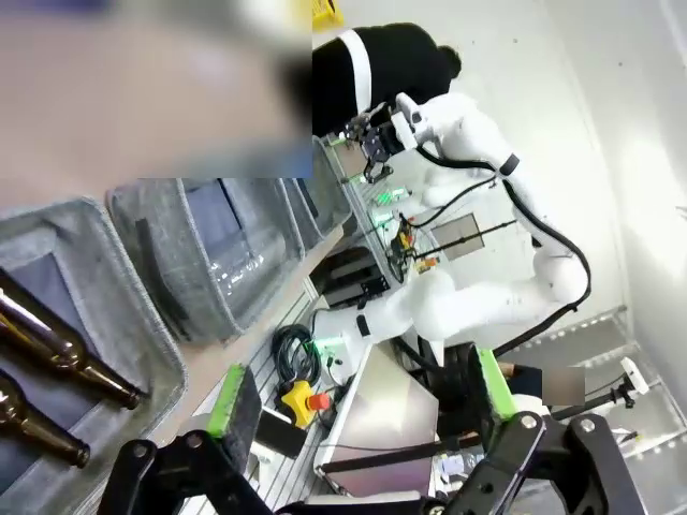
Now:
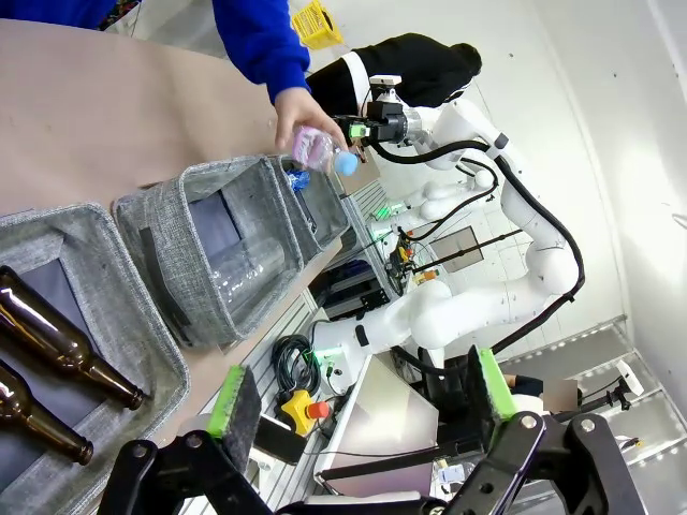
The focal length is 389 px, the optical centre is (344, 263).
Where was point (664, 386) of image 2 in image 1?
[663, 379]
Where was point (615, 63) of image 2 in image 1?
[620, 53]
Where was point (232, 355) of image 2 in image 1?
[232, 349]
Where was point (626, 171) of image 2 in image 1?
[629, 161]
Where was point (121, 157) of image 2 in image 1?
[117, 145]
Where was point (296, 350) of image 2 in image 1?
[297, 340]
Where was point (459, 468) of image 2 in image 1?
[459, 459]
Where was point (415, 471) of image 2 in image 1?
[416, 466]
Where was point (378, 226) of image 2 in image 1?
[379, 212]
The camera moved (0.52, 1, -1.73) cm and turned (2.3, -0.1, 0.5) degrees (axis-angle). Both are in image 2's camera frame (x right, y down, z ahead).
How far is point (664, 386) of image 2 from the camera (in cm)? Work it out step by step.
Same point in image 1: (663, 379)
Lens distortion: too large to triangulate
Estimated depth ≈ 250.5 cm
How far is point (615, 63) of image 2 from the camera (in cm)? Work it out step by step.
Same point in image 1: (620, 53)
Lens distortion: too large to triangulate
Estimated depth ≈ 186.3 cm
